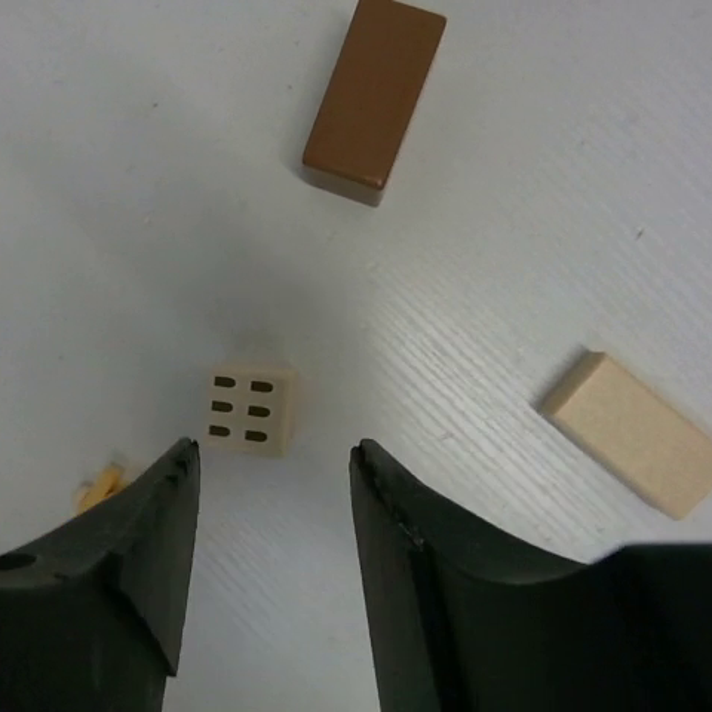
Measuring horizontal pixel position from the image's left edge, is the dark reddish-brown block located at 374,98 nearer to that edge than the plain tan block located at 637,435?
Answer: Yes
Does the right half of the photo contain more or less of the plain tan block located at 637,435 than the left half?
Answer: More
